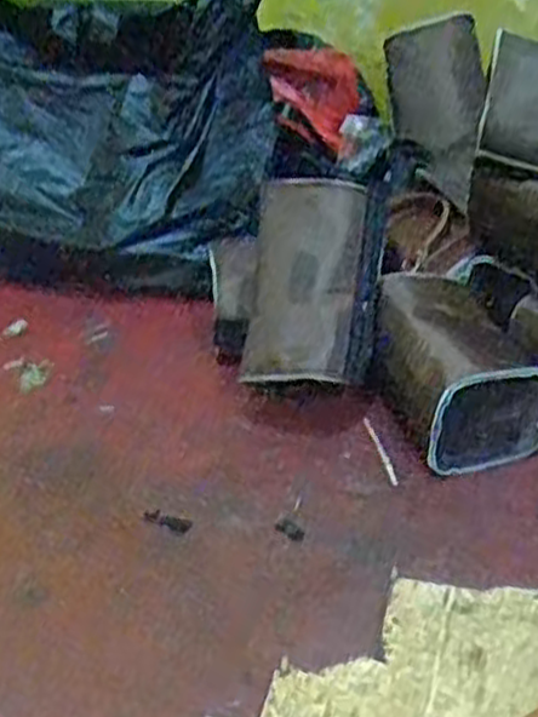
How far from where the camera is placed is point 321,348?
101.0cm

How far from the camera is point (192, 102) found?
54.70 inches

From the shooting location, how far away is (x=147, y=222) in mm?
1322

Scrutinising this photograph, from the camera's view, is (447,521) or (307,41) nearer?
(447,521)

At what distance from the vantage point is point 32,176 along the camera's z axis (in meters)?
1.378

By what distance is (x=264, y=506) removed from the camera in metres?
0.956

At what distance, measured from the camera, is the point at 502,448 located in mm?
990

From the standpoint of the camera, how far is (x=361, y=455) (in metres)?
1.031

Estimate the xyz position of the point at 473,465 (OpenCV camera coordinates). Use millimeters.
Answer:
(224, 118, 1001)

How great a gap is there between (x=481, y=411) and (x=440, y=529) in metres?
0.134

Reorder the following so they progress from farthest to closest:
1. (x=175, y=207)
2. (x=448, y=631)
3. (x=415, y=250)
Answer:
(x=175, y=207) > (x=415, y=250) > (x=448, y=631)

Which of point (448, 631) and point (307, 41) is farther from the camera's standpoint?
point (307, 41)

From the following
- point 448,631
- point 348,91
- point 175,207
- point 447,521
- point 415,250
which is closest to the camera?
point 448,631

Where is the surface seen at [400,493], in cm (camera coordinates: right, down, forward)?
(14.3, 14.7, 98.7)

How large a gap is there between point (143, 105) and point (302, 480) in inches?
26.38

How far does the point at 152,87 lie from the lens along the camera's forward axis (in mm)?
1369

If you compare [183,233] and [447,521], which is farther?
[183,233]

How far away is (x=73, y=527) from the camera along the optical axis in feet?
3.163

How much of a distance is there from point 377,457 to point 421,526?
98mm

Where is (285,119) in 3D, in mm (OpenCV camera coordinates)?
(27, -390, 1511)

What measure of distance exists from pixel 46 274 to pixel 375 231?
1.887 feet

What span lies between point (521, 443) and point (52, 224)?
78.2 cm

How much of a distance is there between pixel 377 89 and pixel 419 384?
87.7 cm
